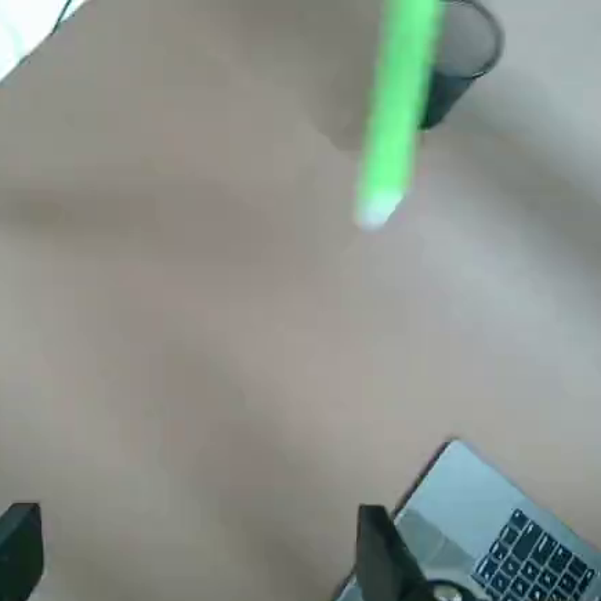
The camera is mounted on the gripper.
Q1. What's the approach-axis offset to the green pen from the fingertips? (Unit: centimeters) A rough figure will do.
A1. 9 centimetres

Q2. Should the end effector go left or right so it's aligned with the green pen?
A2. right

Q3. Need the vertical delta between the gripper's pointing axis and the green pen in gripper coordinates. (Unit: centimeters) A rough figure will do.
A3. 17 centimetres up

